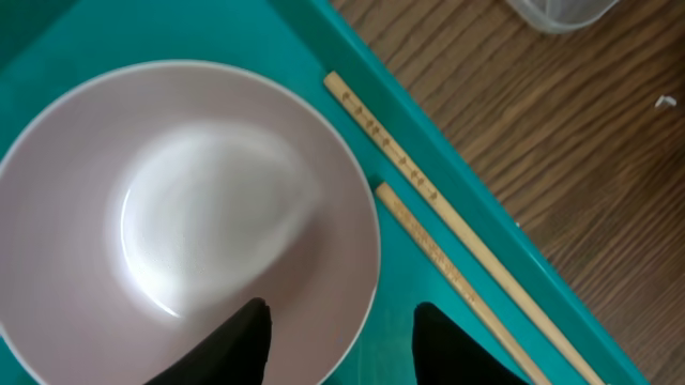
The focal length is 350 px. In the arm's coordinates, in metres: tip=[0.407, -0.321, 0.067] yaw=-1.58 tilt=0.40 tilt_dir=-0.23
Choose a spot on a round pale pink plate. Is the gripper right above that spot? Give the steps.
Round pale pink plate: pixel (84, 337)
Where the gripper would land: (332, 278)
Offset right in the image ≈ -0.087 m
Offset up in the image ≈ -0.020 m
Image right, in the arm's axes = (cos(yaw), sin(yaw)) = (cos(-1.58), sin(-1.58)) = (-0.009, -1.000)
Image up, in the arm's axes = (-sin(yaw), cos(yaw)) = (1.000, -0.009)
Move = offset right × image right + offset up × image up = -0.087 × (-0.009, -1.000) + (-0.020) × (1.000, -0.009) = (-0.019, 0.087) m
New position = tip + move = (0.407, -0.321) + (-0.019, 0.087) = (0.388, -0.234) m
Length of the move = √((-0.019)² + 0.087²) = 0.089 m
Lined up (within 0.02 m)? 0.089 ≥ 0.02, so no
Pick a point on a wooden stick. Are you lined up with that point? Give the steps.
Wooden stick: pixel (336, 86)
Where the gripper would land: (332, 278)
Offset right in the image ≈ 0.002 m
Offset up in the image ≈ 0.076 m
Image right, in the arm's axes = (cos(yaw), sin(yaw)) = (cos(-1.58), sin(-1.58)) = (-0.009, -1.000)
Image up, in the arm's axes = (-sin(yaw), cos(yaw)) = (1.000, -0.009)
Move = offset right × image right + offset up × image up = 0.002 × (-0.009, -1.000) + 0.076 × (1.000, -0.009) = (0.076, -0.003) m
New position = tip + move = (0.407, -0.321) + (0.076, -0.003) = (0.483, -0.324) m
Length of the move = √(0.076² + (-0.003)²) = 0.076 m
Lined up (within 0.02 m)? 0.076 ≥ 0.02, so no
